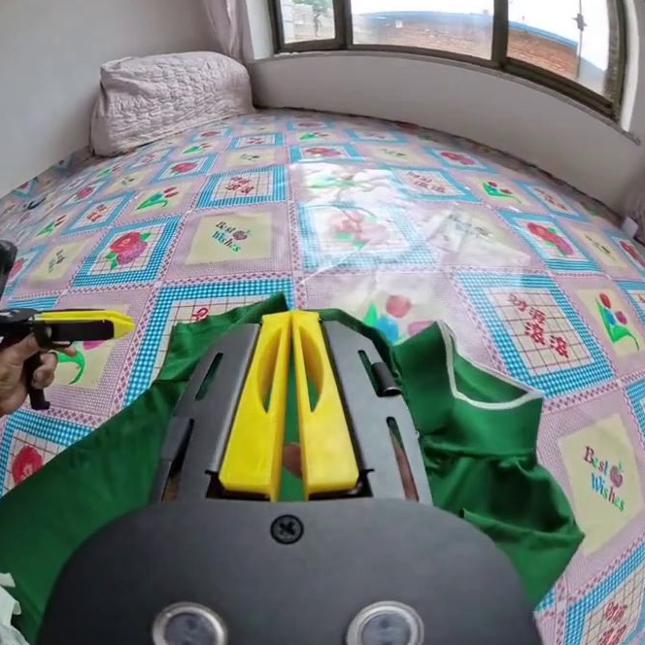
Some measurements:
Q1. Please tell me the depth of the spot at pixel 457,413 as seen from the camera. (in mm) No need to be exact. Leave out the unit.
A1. 310

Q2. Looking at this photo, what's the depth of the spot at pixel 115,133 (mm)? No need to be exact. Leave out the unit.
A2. 1173

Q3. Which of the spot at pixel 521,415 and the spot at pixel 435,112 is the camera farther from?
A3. spot at pixel 435,112

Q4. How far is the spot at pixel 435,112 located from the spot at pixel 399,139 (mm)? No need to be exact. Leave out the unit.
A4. 414

